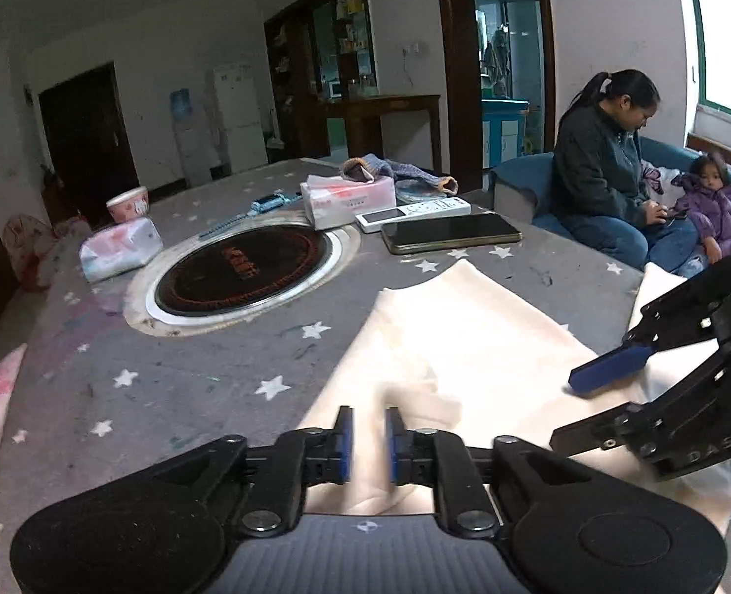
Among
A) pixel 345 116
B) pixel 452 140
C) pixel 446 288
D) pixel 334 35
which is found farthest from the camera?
pixel 334 35

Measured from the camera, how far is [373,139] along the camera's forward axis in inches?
123.91

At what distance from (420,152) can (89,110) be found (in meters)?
3.913

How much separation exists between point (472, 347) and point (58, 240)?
3483 mm

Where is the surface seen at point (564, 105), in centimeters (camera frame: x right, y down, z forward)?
(108.9, -108.8, 161.9)

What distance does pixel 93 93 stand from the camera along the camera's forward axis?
9.800 ft

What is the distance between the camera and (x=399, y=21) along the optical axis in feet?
7.456

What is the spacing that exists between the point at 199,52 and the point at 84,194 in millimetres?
2226

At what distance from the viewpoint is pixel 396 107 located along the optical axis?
2240mm

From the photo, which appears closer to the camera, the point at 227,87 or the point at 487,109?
the point at 487,109

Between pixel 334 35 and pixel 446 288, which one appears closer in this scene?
pixel 446 288

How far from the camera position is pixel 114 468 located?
0.191 meters

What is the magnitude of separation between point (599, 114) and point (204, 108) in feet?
14.503

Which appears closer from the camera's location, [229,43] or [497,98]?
[497,98]

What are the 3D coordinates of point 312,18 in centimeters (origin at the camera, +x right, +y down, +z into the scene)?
(-63.7, -335.9, 343.4)

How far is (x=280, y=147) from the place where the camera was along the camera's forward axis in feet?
14.579

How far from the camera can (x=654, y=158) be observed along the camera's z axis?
47.91 inches

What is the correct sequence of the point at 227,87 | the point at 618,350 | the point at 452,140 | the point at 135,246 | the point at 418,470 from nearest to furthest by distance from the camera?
the point at 418,470
the point at 618,350
the point at 135,246
the point at 452,140
the point at 227,87

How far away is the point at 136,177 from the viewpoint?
3756 millimetres

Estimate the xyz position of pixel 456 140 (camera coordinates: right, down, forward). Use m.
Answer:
(0.653, -1.145, 2.452)

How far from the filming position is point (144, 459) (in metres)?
0.199

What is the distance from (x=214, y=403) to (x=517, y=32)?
4.360 meters

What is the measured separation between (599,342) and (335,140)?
4.390 meters
